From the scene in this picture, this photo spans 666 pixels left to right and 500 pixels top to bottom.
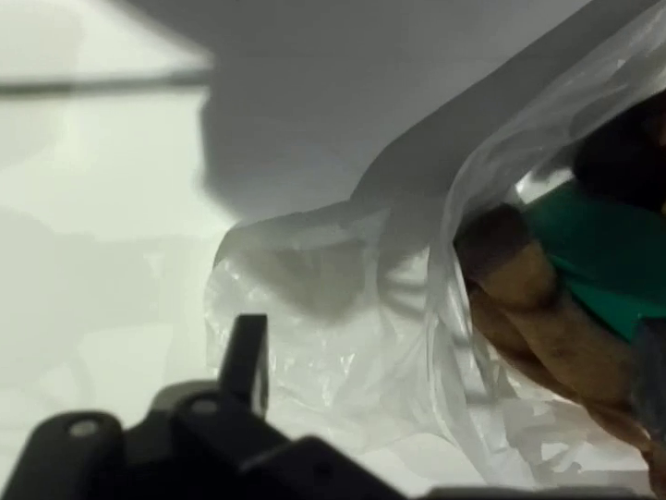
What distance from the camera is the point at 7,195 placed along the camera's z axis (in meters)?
0.247

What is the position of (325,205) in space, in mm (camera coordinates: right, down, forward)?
(-3, -18, 270)

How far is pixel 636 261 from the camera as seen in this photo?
22.9 centimetres

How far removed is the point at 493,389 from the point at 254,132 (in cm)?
12.6

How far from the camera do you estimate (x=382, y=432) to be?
35.2cm

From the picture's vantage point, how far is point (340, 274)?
0.290 m

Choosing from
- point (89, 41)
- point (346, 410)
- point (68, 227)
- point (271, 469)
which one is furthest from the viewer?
point (346, 410)

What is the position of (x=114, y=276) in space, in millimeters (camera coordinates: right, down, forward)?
(-89, 11, 273)

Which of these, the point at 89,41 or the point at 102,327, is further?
the point at 102,327

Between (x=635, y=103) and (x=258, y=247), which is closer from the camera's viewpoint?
(x=635, y=103)

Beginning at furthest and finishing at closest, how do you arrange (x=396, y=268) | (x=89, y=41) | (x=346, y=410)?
(x=346, y=410), (x=396, y=268), (x=89, y=41)

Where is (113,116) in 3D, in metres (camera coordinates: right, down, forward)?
(-0.077, -0.047, 0.236)

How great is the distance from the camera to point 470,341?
242 mm

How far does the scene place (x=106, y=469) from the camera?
0.324ft

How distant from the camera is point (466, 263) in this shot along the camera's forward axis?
244 millimetres

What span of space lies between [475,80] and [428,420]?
18.1cm

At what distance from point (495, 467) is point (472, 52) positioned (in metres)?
0.153

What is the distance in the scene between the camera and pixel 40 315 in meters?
0.278

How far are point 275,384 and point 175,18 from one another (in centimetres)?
17.1

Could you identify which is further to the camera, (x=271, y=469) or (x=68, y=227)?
(x=68, y=227)

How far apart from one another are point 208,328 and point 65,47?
12.8 cm

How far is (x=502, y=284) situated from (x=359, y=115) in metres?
0.080

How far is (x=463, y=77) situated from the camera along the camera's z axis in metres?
0.249
